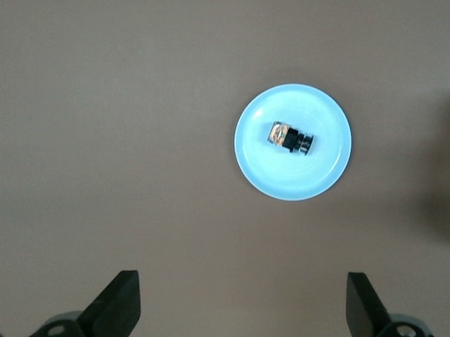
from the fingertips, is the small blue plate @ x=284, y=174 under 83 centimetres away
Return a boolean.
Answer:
True
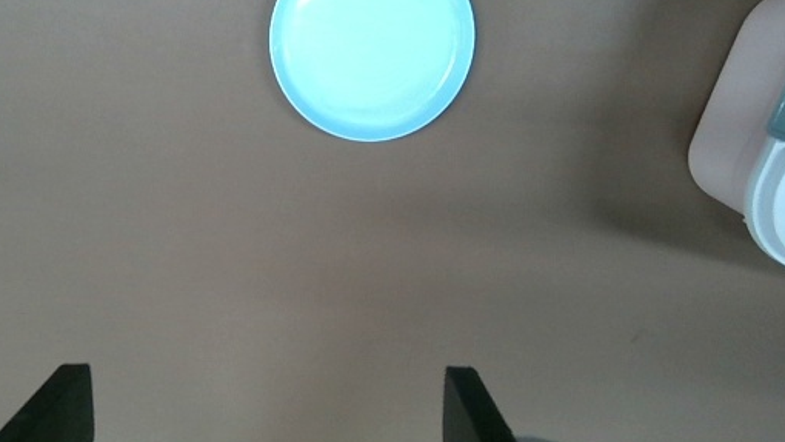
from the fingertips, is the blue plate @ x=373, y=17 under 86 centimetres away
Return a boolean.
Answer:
True
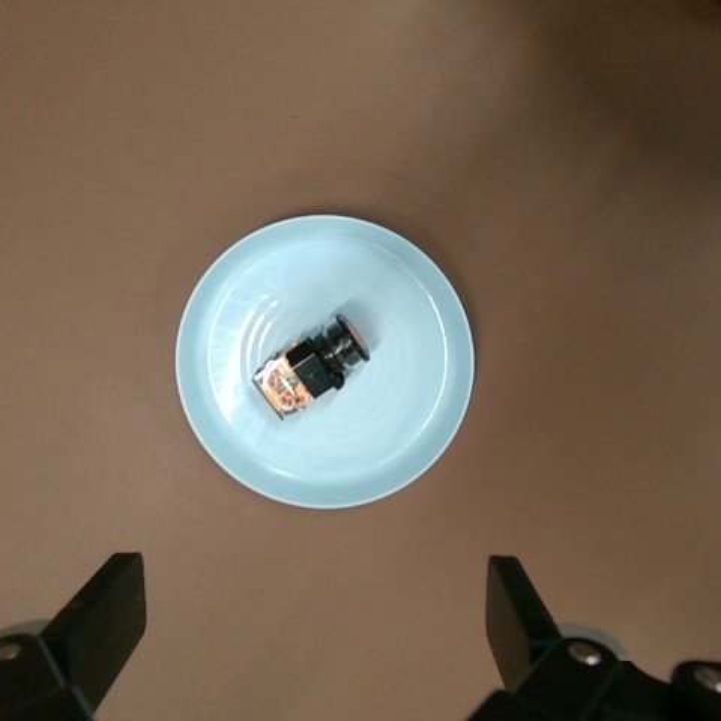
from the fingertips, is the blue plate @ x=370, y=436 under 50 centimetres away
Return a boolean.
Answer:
True
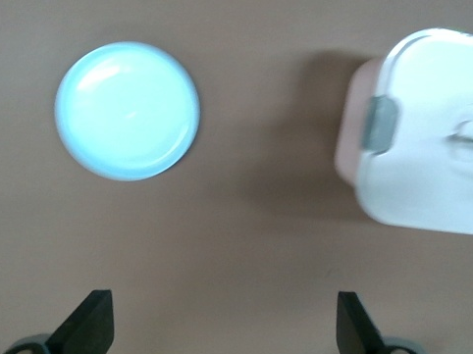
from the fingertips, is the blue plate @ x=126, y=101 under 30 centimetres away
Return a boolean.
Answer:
False
